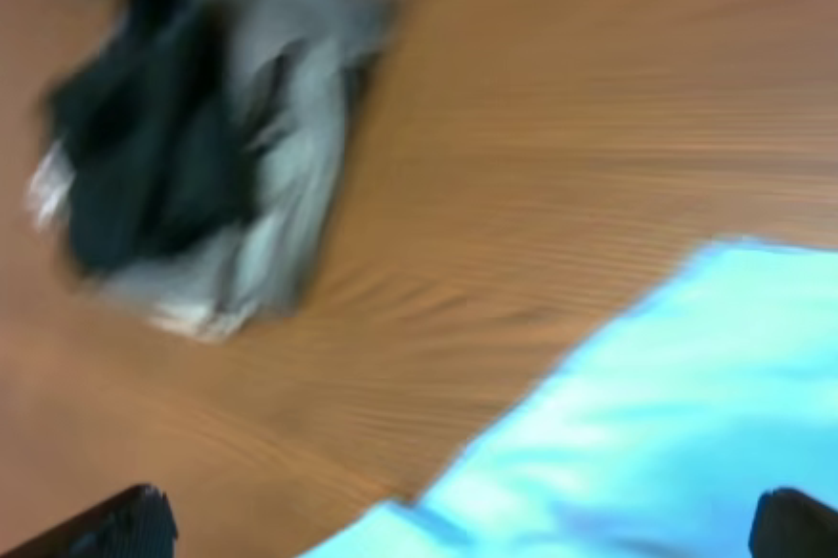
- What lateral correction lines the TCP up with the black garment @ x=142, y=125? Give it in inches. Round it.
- For the black garment @ x=142, y=125: 8 in left.
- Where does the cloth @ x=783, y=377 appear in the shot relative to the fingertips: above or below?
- The cloth @ x=783, y=377 appears above the fingertips in the shot.
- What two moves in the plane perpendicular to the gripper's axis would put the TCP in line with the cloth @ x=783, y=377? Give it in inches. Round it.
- It's 6 in right and 3 in down in the gripper's frame.
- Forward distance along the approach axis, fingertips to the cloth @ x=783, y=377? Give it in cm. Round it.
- 17 cm or so.
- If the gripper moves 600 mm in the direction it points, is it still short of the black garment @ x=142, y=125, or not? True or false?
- False.
